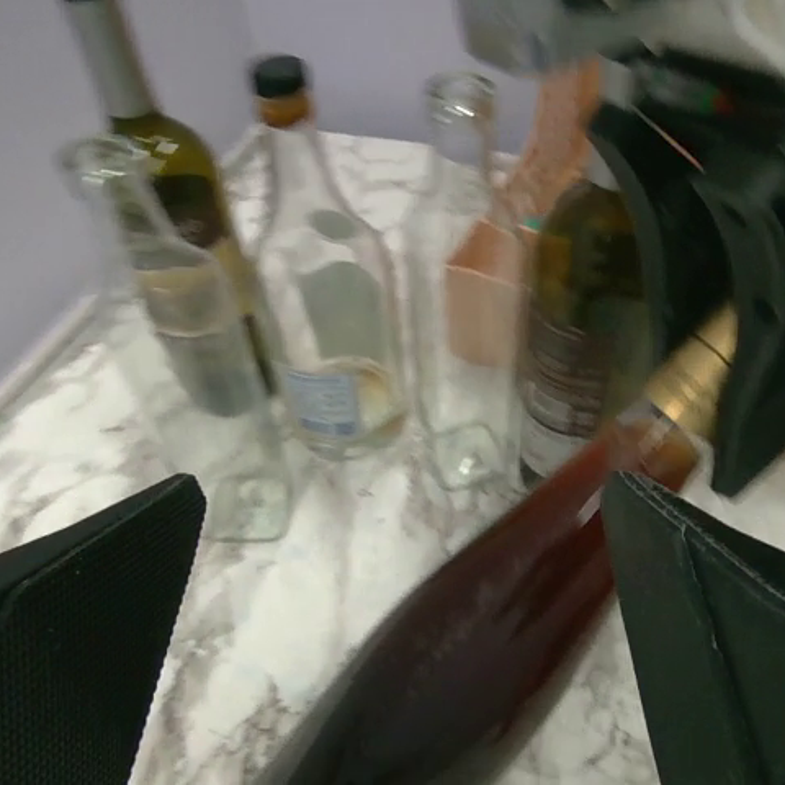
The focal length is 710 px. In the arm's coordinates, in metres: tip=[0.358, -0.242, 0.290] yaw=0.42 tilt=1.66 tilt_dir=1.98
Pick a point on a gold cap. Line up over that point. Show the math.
Gold cap: at (686, 383)
Going straight down, the gripper lands at: (437, 694)
Offset right in the picture ≈ 0.086 m
Offset up in the picture ≈ 0.071 m
Picture right, in the arm's axes = (cos(yaw), sin(yaw)) = (cos(0.42), sin(0.42)) = (0.913, 0.408)
Picture up, in the arm's axes = (-sin(yaw), cos(yaw)) = (-0.408, 0.913)
Move = offset right · picture right + offset up · picture up = 0.086 · (0.913, 0.408) + 0.071 · (-0.408, 0.913) = (0.050, 0.100) m
Target = tip + move = (0.358, -0.242) + (0.050, 0.100) = (0.408, -0.142) m
Distance to move = √(0.050² + 0.100²) = 0.112 m
Lined up before the move (within 0.02 m)? 0.112 ≥ 0.02, so no
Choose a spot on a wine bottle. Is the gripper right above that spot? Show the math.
Wine bottle: at (185, 167)
Going straight down, the gripper lands at: (437, 694)
Offset right in the picture ≈ -0.134 m
Offset up in the picture ≈ 0.281 m
Picture right, in the arm's axes = (cos(yaw), sin(yaw)) = (cos(0.42), sin(0.42)) = (0.913, 0.408)
Picture up, in the arm's axes = (-sin(yaw), cos(yaw)) = (-0.408, 0.913)
Move = offset right · picture right + offset up · picture up = -0.134 · (0.913, 0.408) + 0.281 · (-0.408, 0.913) = (-0.237, 0.202) m
Target = tip + move = (0.358, -0.242) + (-0.237, 0.202) = (0.121, -0.040) m
Distance to move = √((-0.237)² + 0.202²) = 0.311 m
Lined up (within 0.02 m)? 0.311 ≥ 0.02, so no
